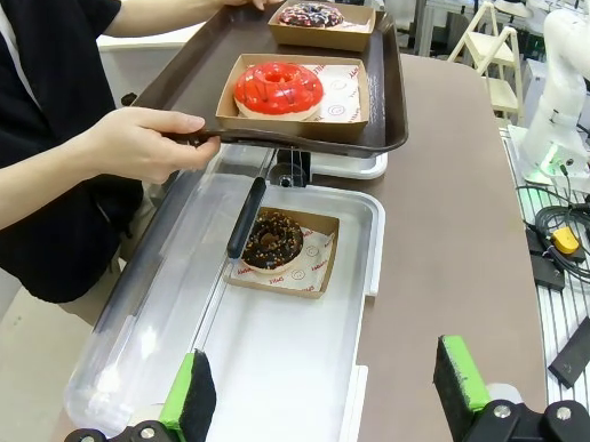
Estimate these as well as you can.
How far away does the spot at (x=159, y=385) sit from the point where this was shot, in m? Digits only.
0.446

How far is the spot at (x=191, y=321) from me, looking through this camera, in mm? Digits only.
506

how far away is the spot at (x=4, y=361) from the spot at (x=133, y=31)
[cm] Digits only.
142.5

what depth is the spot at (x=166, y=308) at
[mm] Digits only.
512

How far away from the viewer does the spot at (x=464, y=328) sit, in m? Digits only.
0.504

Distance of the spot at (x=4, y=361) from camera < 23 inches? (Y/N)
N.

